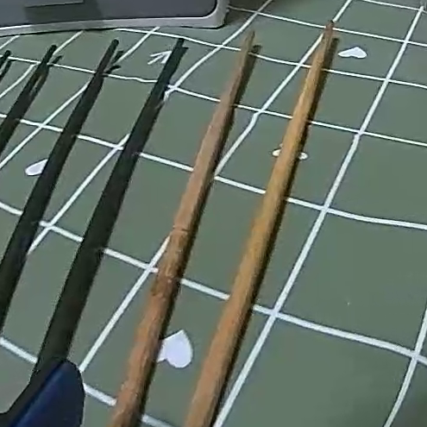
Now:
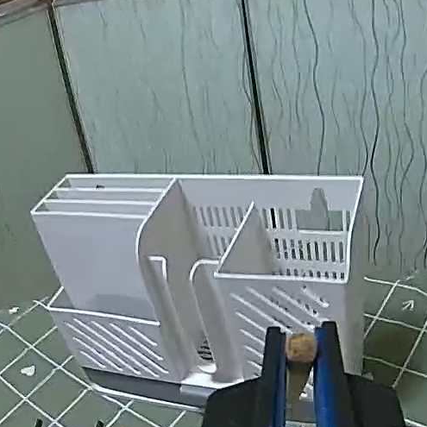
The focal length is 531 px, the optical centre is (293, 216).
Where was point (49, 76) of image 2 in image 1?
out of view
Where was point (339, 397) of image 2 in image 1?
on the gripper
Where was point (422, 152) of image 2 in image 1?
out of view
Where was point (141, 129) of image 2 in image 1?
out of view
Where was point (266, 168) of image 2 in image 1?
out of view
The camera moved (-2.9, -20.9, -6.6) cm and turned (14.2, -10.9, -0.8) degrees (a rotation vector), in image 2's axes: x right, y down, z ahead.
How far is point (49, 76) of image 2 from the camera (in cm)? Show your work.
Same point in image 1: out of view, so can't triangulate
Depth ≈ 97.8 cm
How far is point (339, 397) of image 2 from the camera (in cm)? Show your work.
Same point in image 1: it moves with the camera, so can't triangulate
Depth ≈ 9.6 cm
